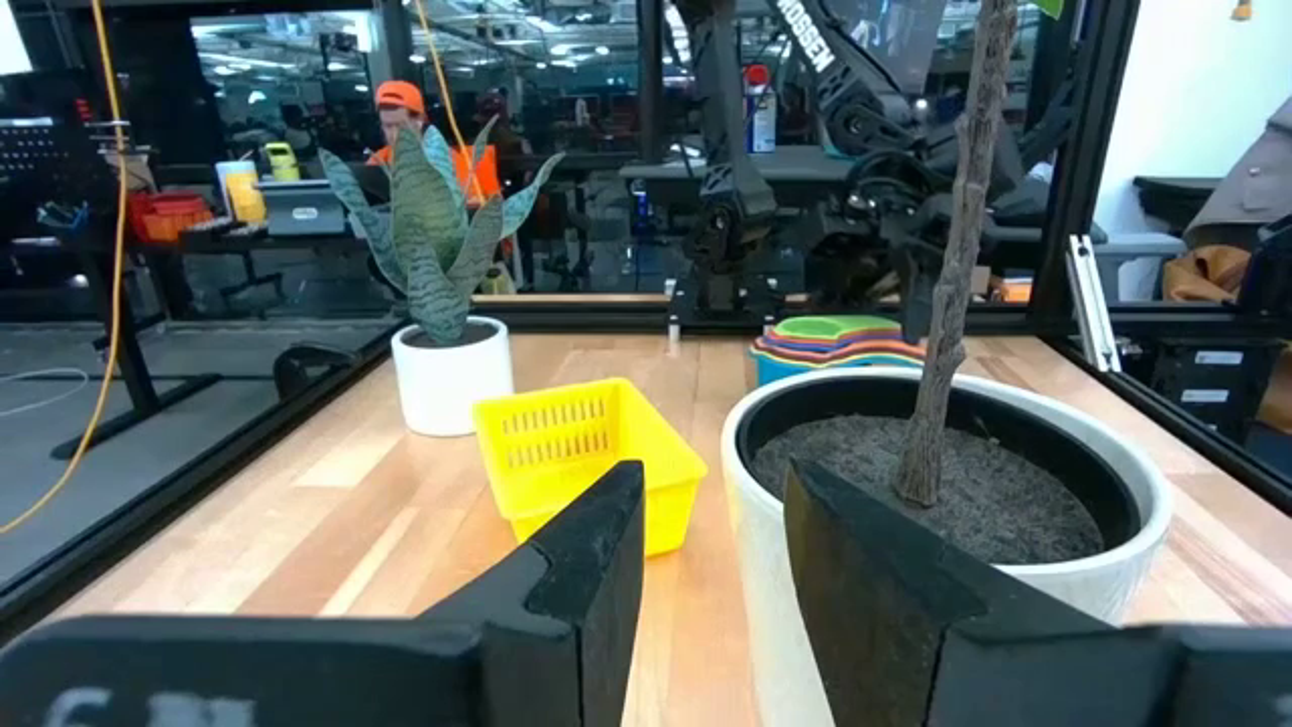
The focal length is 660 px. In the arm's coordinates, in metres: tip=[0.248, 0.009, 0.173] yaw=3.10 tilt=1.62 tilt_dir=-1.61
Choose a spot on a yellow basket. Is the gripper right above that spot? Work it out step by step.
Yellow basket: pixel (558, 433)
Going straight down, the gripper lands: below the image
Offset right in the image: about -0.079 m
Offset up in the image: about 0.340 m
Image right, in the arm's axes = (cos(yaw), sin(yaw)) = (cos(3.10), sin(3.10)) = (-0.999, 0.042)
Image up, in the arm's axes = (-sin(yaw), cos(yaw)) = (-0.042, -0.999)
Move = offset right * image right + offset up * image up = -0.079 * (-0.999, 0.042) + 0.340 * (-0.042, -0.999) = (0.065, -0.343) m
Goal = tip + move = (0.248, 0.009) + (0.065, -0.343) = (0.313, -0.334) m
Distance to move = sqrt(0.065^2 + (-0.343)^2) = 0.349 m
Lined up (within 0.02 m)? 0.349 >= 0.02, so no
